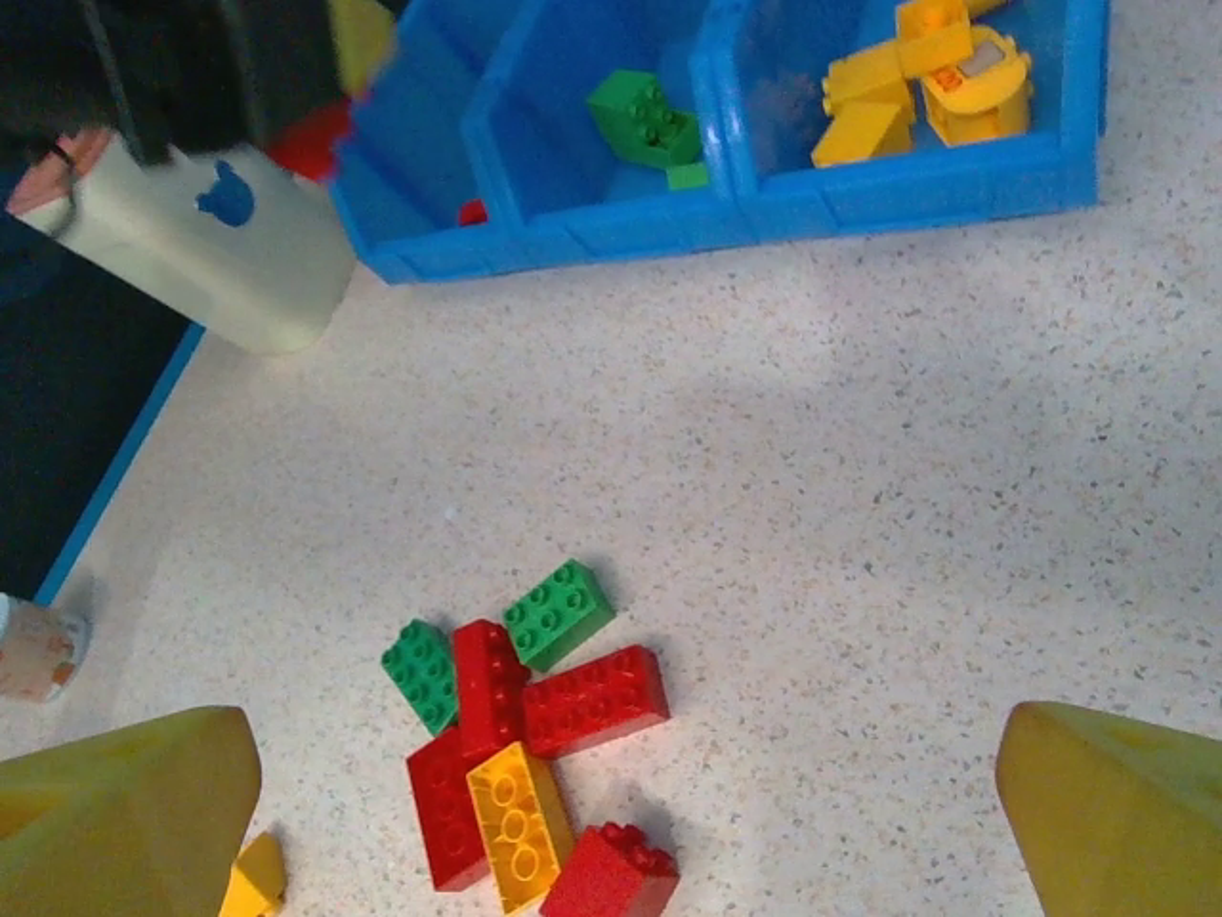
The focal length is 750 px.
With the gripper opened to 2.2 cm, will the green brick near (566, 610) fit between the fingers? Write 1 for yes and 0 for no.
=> 0
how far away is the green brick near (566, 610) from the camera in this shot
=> ~36 cm.
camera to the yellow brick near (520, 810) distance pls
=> ~32 cm.
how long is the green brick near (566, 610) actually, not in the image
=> ~5 cm.
